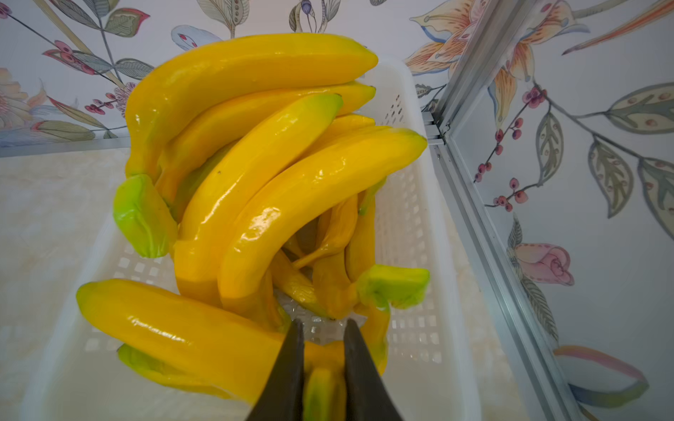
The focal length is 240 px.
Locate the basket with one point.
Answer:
(412, 233)

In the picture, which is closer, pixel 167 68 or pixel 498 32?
pixel 167 68

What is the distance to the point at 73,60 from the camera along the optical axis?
29.1cm

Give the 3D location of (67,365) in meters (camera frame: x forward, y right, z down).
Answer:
(0.148, -0.171, 0.091)

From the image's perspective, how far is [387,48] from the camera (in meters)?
0.335

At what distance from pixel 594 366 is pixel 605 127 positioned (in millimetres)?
232

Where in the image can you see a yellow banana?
(179, 329)

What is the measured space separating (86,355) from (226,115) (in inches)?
6.92

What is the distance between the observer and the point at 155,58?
0.996ft

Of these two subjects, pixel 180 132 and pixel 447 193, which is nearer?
pixel 180 132

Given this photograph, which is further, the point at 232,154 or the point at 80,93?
the point at 80,93

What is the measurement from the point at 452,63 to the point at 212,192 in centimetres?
40.1

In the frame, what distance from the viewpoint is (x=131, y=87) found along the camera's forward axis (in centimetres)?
32.7

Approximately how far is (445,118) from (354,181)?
38.9cm

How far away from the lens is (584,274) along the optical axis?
28.2 cm

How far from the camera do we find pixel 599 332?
0.907 ft

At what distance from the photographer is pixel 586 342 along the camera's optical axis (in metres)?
0.281

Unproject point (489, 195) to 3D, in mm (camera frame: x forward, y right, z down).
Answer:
(391, 243, -24)

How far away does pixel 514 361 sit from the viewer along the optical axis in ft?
0.927
